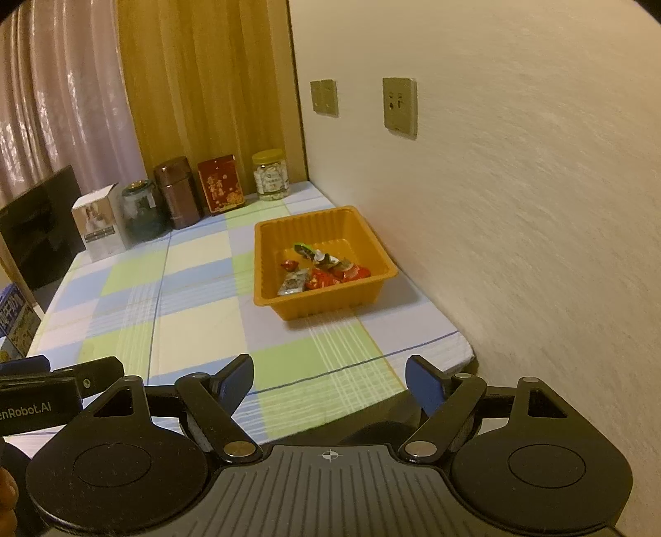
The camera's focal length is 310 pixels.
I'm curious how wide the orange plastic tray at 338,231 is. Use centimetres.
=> 21cm.
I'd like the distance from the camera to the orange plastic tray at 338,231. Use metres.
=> 0.65m.
